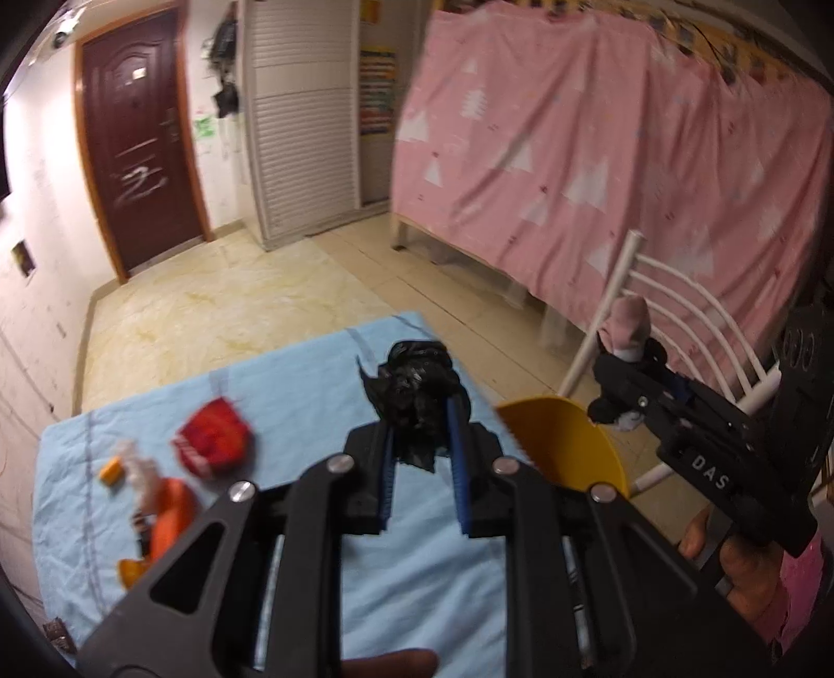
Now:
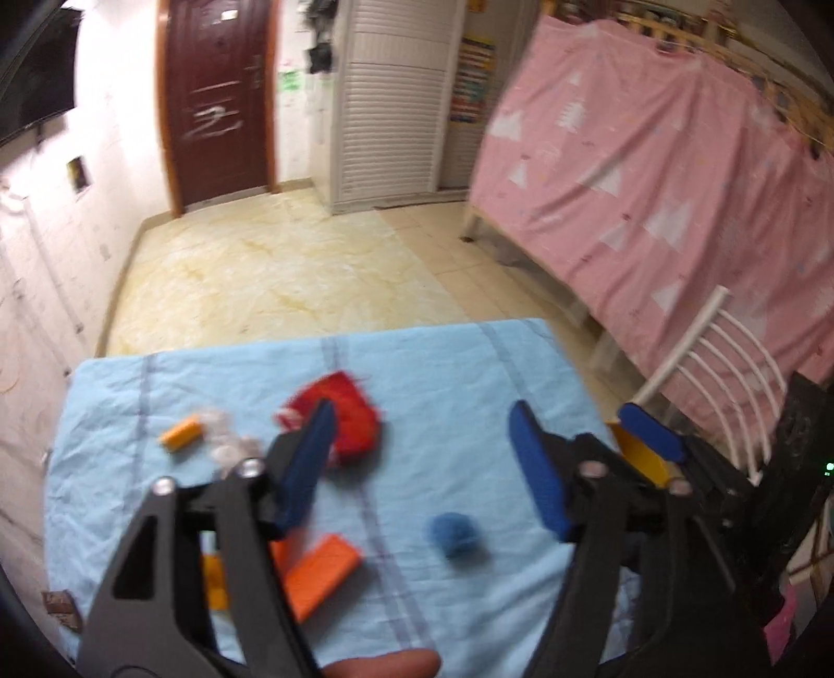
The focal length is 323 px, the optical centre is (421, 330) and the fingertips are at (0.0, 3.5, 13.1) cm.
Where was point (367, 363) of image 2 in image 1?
[245, 385]
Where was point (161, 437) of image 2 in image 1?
[98, 476]
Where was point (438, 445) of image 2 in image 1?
[303, 448]
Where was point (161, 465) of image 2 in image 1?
[104, 498]
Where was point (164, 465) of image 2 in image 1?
[106, 498]
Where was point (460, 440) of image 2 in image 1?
[323, 441]
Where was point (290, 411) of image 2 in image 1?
[180, 437]
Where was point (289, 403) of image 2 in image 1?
[180, 431]
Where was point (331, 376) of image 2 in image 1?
[212, 402]
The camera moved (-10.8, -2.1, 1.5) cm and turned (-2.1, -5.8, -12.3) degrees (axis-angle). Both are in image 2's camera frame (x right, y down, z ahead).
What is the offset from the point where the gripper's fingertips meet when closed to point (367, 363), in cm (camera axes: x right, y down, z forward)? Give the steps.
In image 1: (245, 385)
Lens distortion: too large to triangulate
Depth ≈ 29.8 cm
Right of the camera = (x - centre x) · depth / focal length = (367 - 421) · 29.8 / 323 = -5.0 cm
Down from the camera = (y - centre y) · depth / focal length = (363 - 330) · 29.8 / 323 = 3.0 cm
From the fingertips = (right, down, depth) - fingertips = (-5.0, 3.0, 29.8) - (0.0, 3.5, 13.1) = (-5.0, -0.5, 16.7) cm
Between the fingers? no
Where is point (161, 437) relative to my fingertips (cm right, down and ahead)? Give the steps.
In image 1: (98, 476)
Lens distortion: too large to triangulate
Depth ≈ 18.7 cm
Right of the camera ≈ -21.2 cm
Down from the camera ≈ 8.8 cm
From the fingertips = (right, down, depth) - fingertips = (-21.2, 8.8, 18.7) - (0.0, 3.5, 13.1) = (-21.2, 5.3, 5.6) cm
Between the fingers? no
